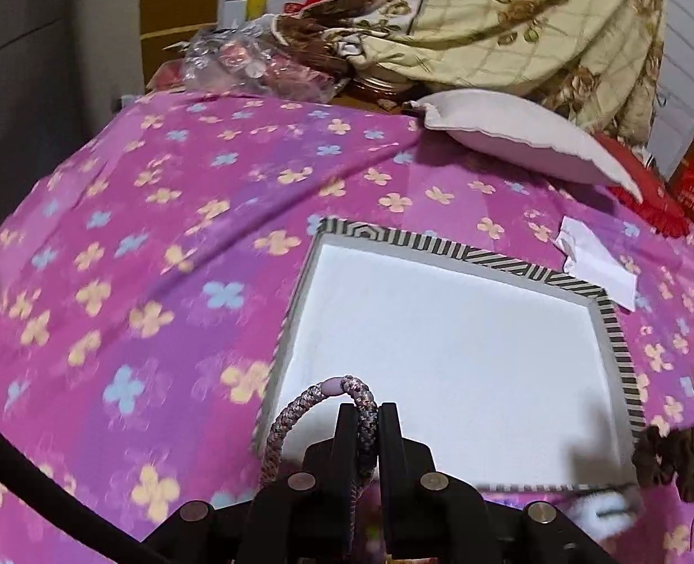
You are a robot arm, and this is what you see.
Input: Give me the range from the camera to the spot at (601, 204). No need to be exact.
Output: roughly 53 centimetres
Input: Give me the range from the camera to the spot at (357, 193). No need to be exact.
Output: roughly 43 centimetres
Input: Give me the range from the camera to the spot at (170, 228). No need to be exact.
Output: roughly 36 centimetres
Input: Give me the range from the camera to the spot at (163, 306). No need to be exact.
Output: roughly 29 centimetres
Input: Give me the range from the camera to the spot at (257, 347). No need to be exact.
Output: roughly 28 centimetres
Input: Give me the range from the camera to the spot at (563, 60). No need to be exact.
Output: roughly 61 centimetres
